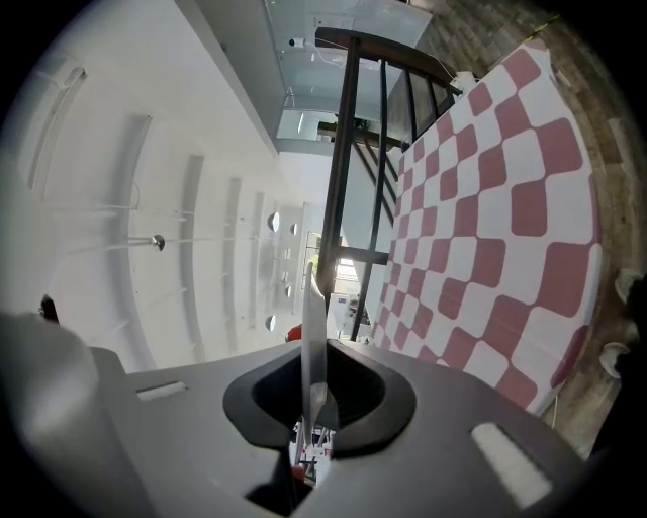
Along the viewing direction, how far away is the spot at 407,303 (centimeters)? It's roughly 43.9 cm from the lens.
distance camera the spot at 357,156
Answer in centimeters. 204.4 cm.
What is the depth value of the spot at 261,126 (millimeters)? Depth: 1921 mm.
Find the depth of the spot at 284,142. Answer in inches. Somewhere near 112.3 in.
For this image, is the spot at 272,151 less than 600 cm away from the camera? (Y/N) Y
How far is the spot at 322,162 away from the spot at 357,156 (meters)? roughly 1.383 m
